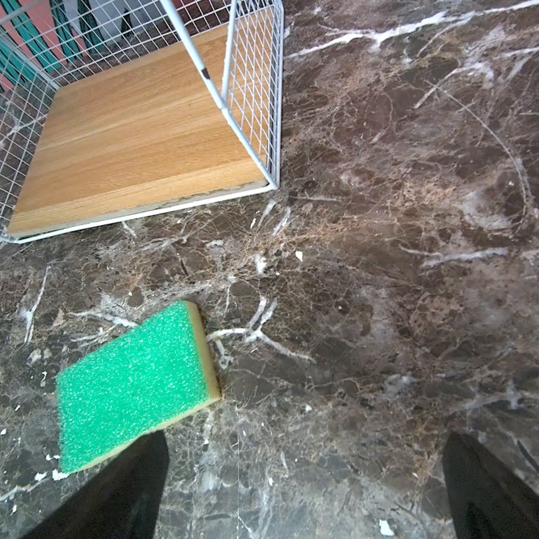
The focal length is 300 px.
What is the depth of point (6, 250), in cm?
33.2
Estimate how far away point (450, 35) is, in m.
0.239
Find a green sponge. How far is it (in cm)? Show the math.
Location: (146, 380)
Opposite edges: (60, 423), (207, 346)
Span in pixels = sqrt((207 - 60)^2 + (423 - 346)^2) = 166 px
True span: about 11.9 cm
Depth = focal length * true span / span in pixels = 300 * 11.9 / 166 = 21.5 cm
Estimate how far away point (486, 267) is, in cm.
18.2
